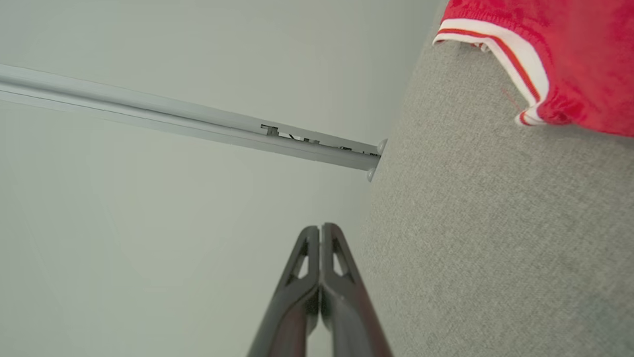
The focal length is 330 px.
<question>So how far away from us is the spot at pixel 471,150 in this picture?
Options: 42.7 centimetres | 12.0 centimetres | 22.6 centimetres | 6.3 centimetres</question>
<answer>22.6 centimetres</answer>
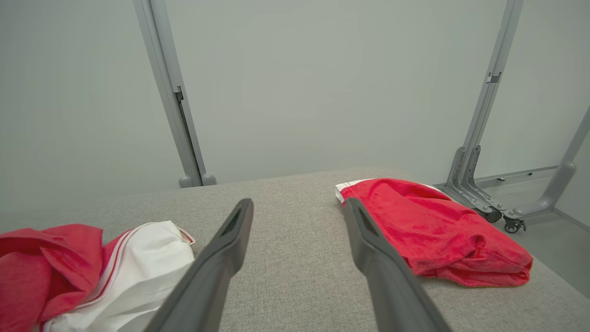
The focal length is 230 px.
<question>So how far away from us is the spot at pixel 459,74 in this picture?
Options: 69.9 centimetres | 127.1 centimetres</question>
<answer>69.9 centimetres</answer>
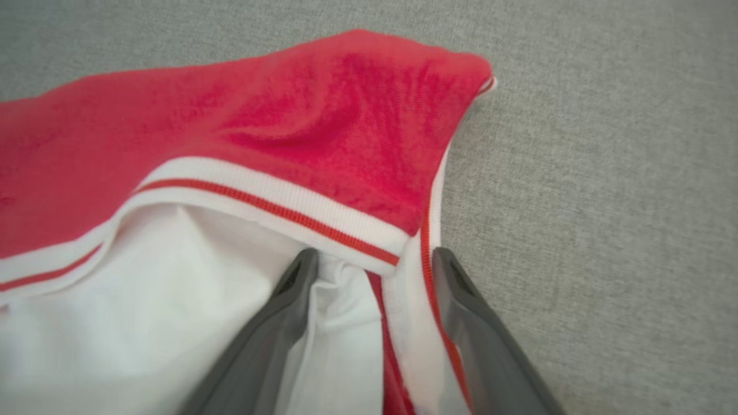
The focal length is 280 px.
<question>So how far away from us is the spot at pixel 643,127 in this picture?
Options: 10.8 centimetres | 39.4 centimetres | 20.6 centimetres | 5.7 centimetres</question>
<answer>10.8 centimetres</answer>
